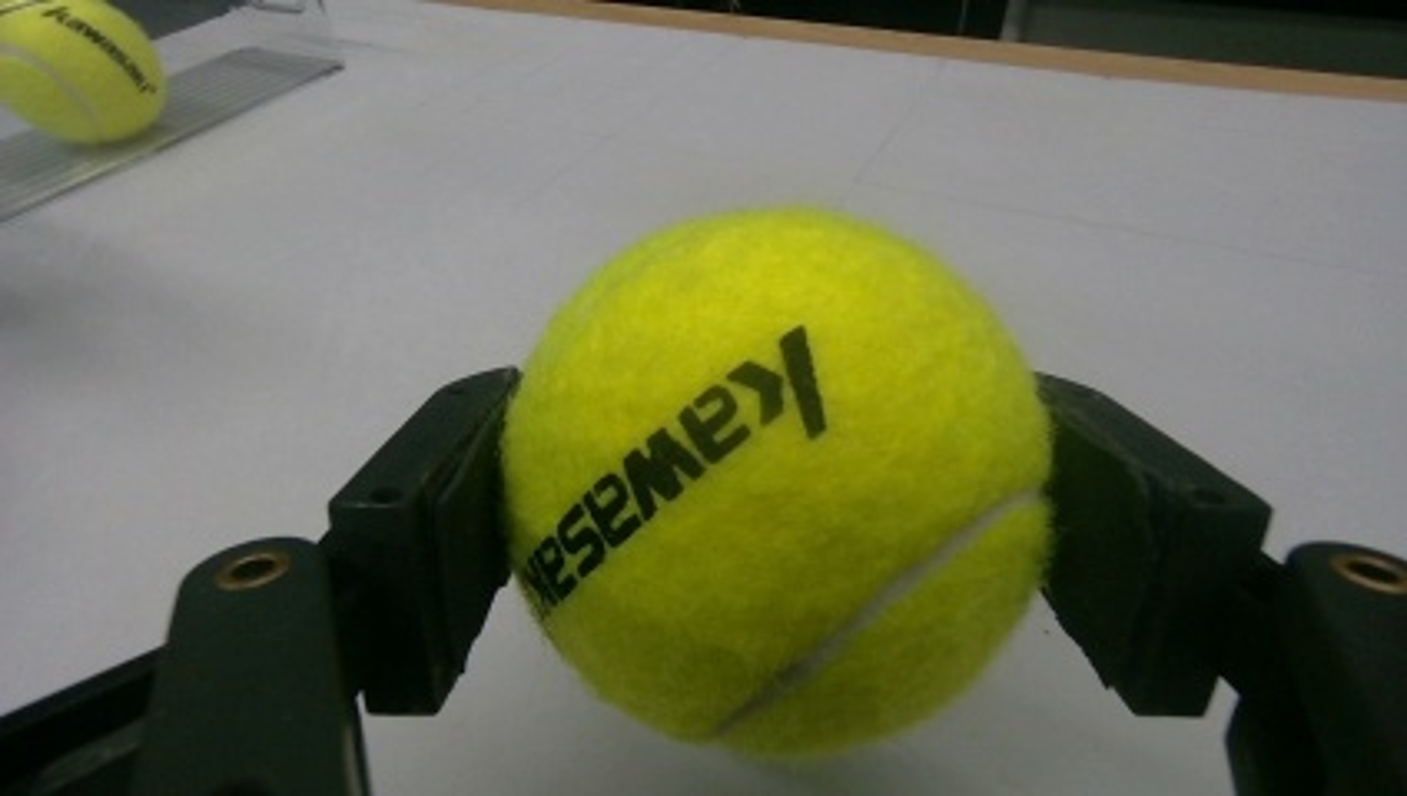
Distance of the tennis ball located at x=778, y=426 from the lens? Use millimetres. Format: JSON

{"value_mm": 68}

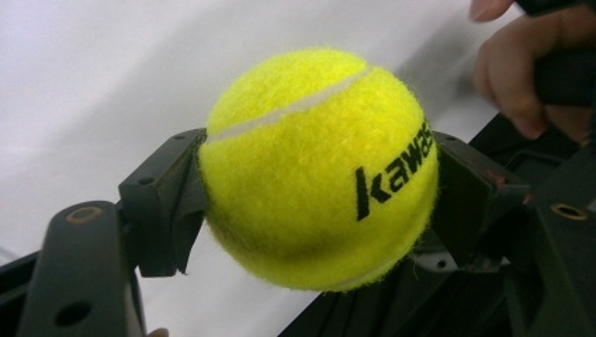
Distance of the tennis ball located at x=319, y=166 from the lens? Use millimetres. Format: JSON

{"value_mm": 73}

